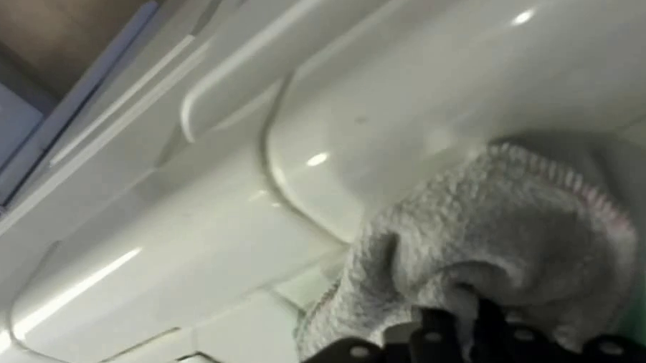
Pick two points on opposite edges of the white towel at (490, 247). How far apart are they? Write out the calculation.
Physical size ≈ 8.0 cm
Edge pixels: (346, 254), (638, 241)
Size in the image = √((638 - 346)² + (254 - 241)²) = 292 px
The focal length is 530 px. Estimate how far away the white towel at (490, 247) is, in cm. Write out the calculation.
Distance from the camera = focal length · physical size / size in the image = 530 · 8.0 / 292 = 14.5 cm
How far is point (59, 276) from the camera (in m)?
0.20
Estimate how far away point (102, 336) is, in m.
0.22
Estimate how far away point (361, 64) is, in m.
0.13
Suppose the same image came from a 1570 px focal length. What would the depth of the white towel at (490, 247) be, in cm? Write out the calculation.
Distance from the camera = focal length · physical size / size in the image = 1570 · 8.0 / 292 = 43.0 cm
